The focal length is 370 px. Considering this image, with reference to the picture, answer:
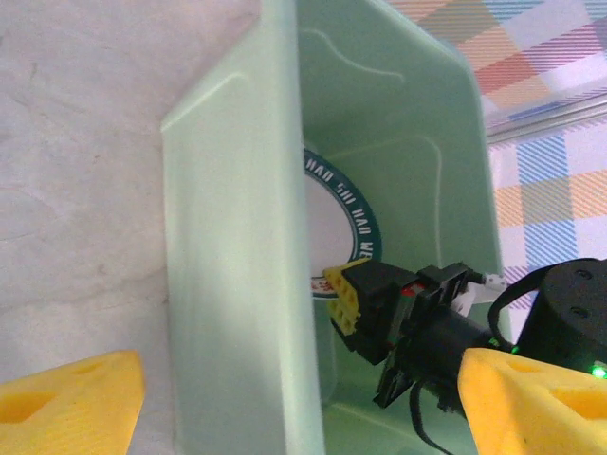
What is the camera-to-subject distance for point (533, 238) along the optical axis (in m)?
0.765

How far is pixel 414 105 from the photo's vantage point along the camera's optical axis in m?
0.360

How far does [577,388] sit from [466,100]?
0.316 meters

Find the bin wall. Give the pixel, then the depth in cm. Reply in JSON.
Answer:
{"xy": [237, 284], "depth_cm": 19.8}

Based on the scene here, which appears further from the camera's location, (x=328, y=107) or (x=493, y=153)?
(x=493, y=153)

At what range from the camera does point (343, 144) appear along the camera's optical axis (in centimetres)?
42.0

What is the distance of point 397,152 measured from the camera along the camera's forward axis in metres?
0.378

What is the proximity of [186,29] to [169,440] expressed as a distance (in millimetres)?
370

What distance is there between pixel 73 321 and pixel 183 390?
0.096 meters

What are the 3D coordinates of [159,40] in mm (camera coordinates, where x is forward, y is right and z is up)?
(336, -126, 172)

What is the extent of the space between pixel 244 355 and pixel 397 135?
276 millimetres

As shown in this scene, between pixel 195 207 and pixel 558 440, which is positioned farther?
pixel 195 207

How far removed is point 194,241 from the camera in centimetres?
25.5

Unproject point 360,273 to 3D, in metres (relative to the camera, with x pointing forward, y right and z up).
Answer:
(0.281, 0.047, -0.034)

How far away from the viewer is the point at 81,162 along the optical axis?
0.280 m

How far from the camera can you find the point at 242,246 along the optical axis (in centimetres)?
19.3

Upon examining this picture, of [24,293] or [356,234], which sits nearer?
[24,293]

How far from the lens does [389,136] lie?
0.383 meters
